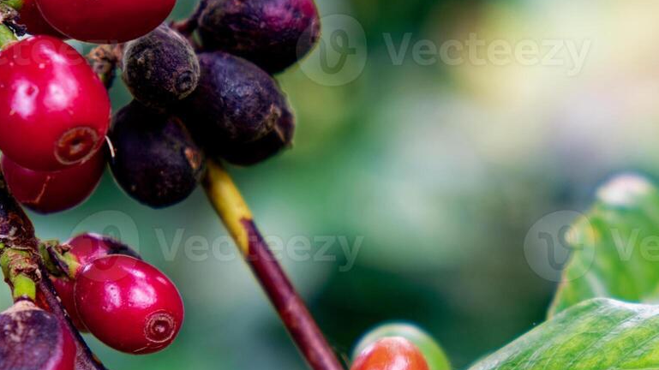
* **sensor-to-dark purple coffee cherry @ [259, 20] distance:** 17.0 cm
